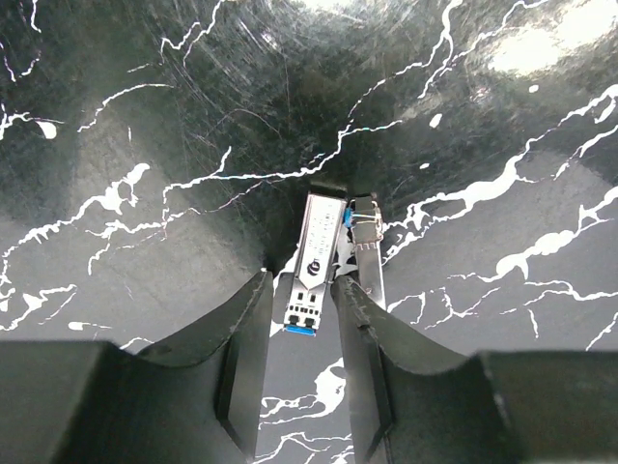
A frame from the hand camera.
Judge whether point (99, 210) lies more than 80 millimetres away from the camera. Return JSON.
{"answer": true}
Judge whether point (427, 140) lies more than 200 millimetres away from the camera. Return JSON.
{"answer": false}
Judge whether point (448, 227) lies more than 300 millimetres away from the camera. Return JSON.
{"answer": false}
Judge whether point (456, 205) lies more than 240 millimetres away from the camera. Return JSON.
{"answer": false}
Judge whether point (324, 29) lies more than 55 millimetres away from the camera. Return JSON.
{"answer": true}
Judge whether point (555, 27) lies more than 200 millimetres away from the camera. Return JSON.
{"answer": false}
